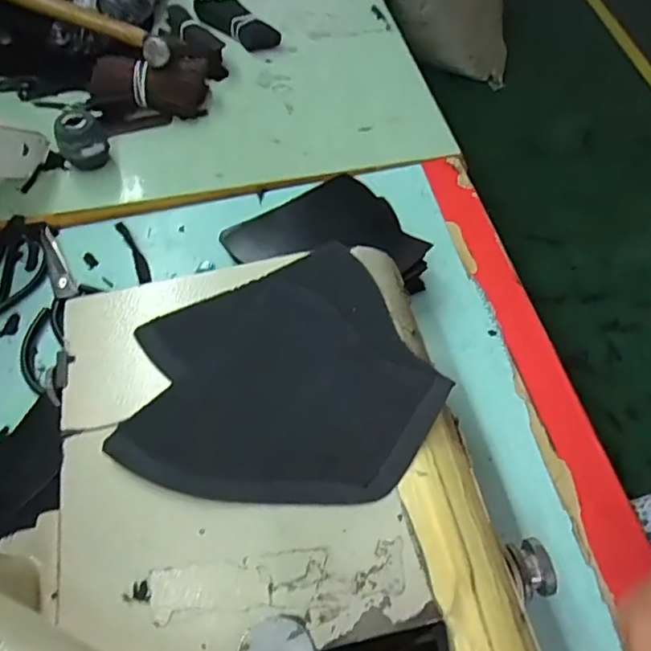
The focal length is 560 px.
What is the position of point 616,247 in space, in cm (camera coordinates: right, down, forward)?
(72.8, -19.4, 139.5)

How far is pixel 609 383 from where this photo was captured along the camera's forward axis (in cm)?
123.0

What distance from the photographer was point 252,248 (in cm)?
49.6

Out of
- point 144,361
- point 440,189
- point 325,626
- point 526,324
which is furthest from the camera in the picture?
point 440,189

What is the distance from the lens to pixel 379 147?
1.968 ft

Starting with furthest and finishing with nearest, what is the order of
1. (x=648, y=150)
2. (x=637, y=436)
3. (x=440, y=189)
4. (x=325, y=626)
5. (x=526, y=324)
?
(x=648, y=150) > (x=637, y=436) > (x=440, y=189) > (x=526, y=324) > (x=325, y=626)

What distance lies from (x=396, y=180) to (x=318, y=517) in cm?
38.9

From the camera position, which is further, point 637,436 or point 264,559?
point 637,436

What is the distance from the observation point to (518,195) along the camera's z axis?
1516mm

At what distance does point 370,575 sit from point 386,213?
1.180ft

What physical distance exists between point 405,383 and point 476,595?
10.6 centimetres

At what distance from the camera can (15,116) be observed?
0.625 m

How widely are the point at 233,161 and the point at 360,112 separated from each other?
0.156 metres

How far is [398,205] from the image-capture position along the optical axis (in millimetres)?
558

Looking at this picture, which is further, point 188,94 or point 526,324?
point 188,94

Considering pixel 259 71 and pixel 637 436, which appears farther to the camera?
pixel 637 436

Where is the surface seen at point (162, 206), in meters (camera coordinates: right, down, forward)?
(-0.161, -0.118, 0.552)

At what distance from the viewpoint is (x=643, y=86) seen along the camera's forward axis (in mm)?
1506

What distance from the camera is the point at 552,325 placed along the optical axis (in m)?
1.296

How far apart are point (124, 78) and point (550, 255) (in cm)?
112.9

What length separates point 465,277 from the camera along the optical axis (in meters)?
0.507

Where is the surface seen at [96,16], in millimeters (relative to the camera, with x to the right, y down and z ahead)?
(-248, -334, 602)

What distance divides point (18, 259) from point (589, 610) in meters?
0.555
